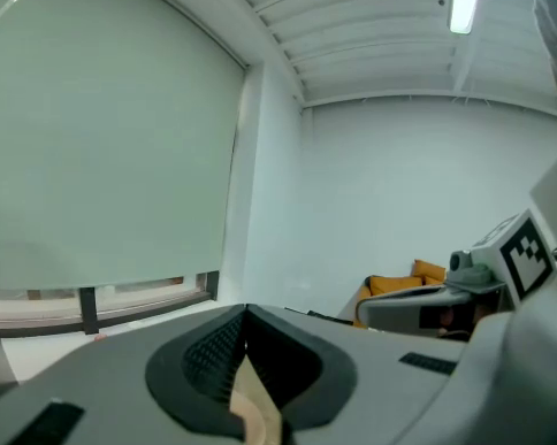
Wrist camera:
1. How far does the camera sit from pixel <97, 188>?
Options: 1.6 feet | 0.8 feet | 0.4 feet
1.6 feet
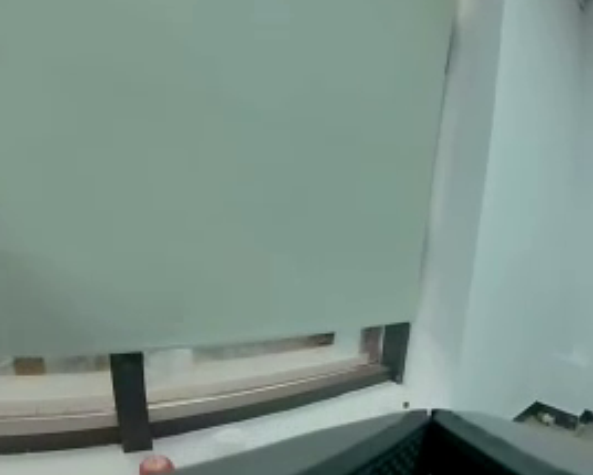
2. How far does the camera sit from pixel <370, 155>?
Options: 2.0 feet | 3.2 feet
3.2 feet
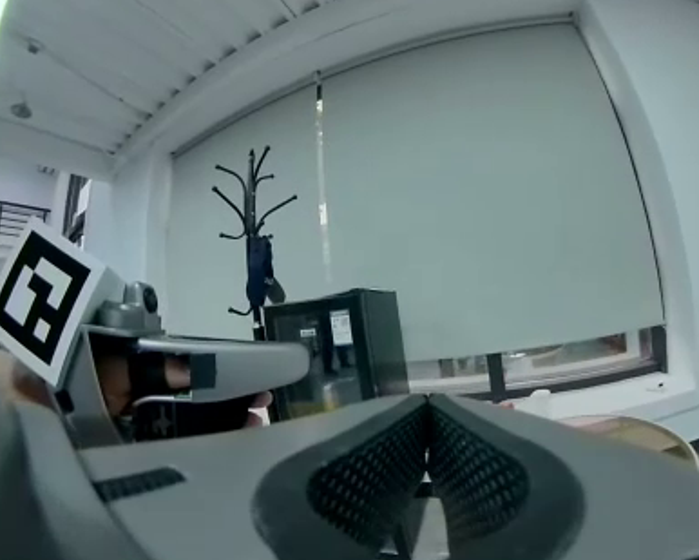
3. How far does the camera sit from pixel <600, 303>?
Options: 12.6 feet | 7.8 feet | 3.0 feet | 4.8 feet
3.0 feet
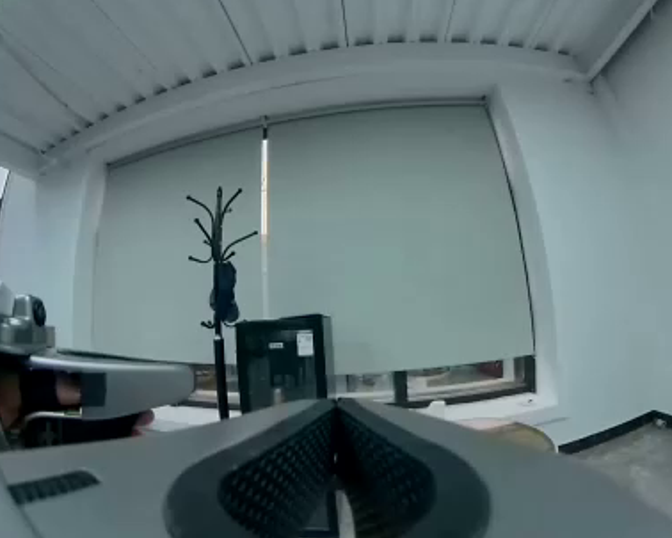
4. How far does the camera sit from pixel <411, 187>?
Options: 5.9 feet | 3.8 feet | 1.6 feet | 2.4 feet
5.9 feet
